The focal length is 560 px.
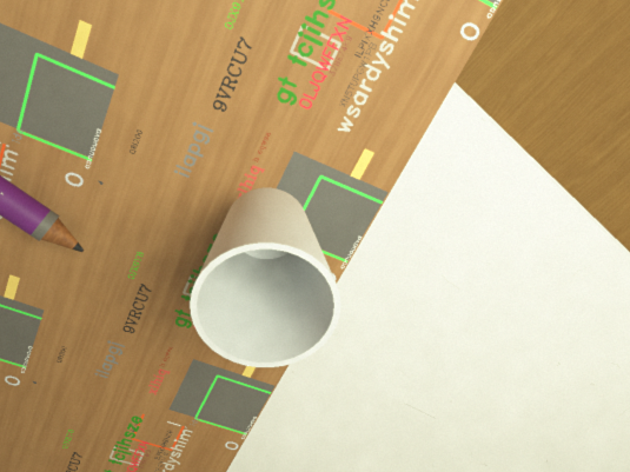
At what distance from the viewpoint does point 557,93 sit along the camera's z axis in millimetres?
1045

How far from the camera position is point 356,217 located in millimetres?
338

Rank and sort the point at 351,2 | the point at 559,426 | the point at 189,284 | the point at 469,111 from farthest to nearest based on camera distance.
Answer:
the point at 559,426 > the point at 189,284 > the point at 469,111 > the point at 351,2

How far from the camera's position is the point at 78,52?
0.927 ft

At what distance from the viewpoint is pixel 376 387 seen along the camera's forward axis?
0.40 meters

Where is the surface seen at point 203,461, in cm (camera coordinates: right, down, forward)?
(-8.7, 17.5, 42.5)

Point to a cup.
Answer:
[265,285]

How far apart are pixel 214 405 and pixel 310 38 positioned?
0.26 meters

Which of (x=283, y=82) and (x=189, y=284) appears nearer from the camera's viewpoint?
(x=283, y=82)

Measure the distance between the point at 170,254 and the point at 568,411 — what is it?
316 millimetres

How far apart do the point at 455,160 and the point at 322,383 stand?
7.14 inches

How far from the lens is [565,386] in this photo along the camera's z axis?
414mm

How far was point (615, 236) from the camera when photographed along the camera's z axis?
1.20 metres

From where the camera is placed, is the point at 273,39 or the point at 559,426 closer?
the point at 273,39

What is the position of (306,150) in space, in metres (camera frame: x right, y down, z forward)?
(-0.005, -0.049, 0.316)

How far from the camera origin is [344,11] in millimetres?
284

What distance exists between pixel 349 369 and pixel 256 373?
0.215 ft

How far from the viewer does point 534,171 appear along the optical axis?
0.33 meters
